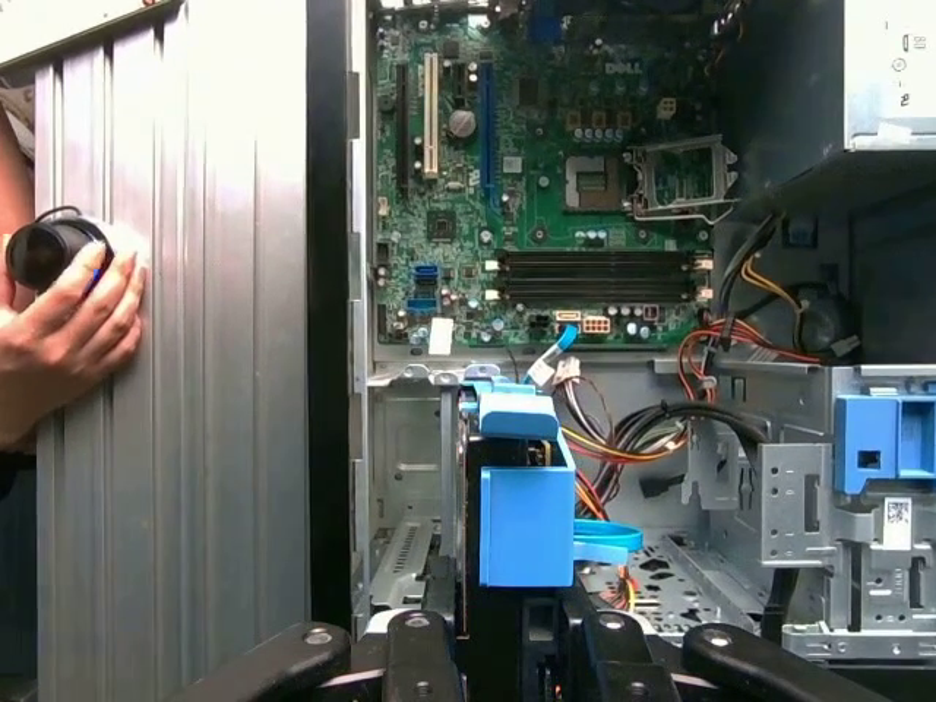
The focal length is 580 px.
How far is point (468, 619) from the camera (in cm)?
12.6
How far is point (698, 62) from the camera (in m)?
0.408
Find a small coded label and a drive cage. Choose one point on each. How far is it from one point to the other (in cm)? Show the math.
Small coded label: at (895, 518), depth ≈ 27.4 cm
Drive cage: at (856, 587), depth ≈ 27.6 cm
Difference in the image plane ≈ 3.8 cm
Depth difference = 27.6 - 27.4 = 0.2 cm
Distance = sqrt(difference in the image plane^2 + depth difference^2) = sqrt(3.8^2 + 0.2^2) = 3.8 cm
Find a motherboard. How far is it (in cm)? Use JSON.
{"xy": [541, 146], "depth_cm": 41.6}
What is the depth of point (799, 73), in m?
0.313
